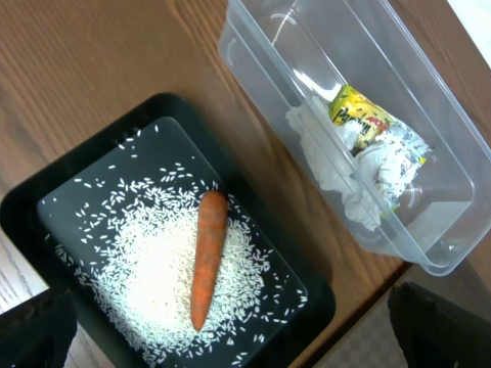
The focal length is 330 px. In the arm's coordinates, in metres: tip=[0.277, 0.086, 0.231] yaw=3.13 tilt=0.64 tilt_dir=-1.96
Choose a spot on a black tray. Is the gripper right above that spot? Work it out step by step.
Black tray: at (27, 220)
Where the gripper would land: (164, 249)
Error right in the picture ≈ -0.122 m
Error up in the picture ≈ 0.027 m
Picture right, in the arm's axes = (cos(yaw), sin(yaw)) = (cos(3.13), sin(3.13)) = (-1.000, 0.012)
Picture up, in the arm's axes = (-sin(yaw), cos(yaw)) = (-0.012, -1.000)
Move = error right · picture right + error up · picture up = -0.122 · (-1.000, 0.012) + 0.027 · (-0.012, -1.000) = (0.122, -0.028) m
Goal = tip + move = (0.277, 0.086) + (0.122, -0.028) = (0.399, 0.058) m
Distance to move = √(0.122² + (-0.028)²) = 0.125 m
Lined up (within 0.02 m)? 0.125 ≥ 0.02, so no
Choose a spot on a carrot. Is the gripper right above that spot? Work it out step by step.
Carrot: at (213, 208)
Where the gripper would land: (164, 249)
Error right in the picture ≈ 0.043 m
Error up in the picture ≈ 0.040 m
Picture right, in the arm's axes = (cos(yaw), sin(yaw)) = (cos(3.13), sin(3.13)) = (-1.000, 0.012)
Picture up, in the arm's axes = (-sin(yaw), cos(yaw)) = (-0.012, -1.000)
Move = error right · picture right + error up · picture up = 0.043 · (-1.000, 0.012) + 0.040 · (-0.012, -1.000) = (-0.043, -0.039) m
Goal = tip + move = (0.277, 0.086) + (-0.043, -0.039) = (0.234, 0.047) m
Distance to move = √((-0.043)² + (-0.039)²) = 0.058 m
Lined up (within 0.02 m)? 0.058 ≥ 0.02, so no
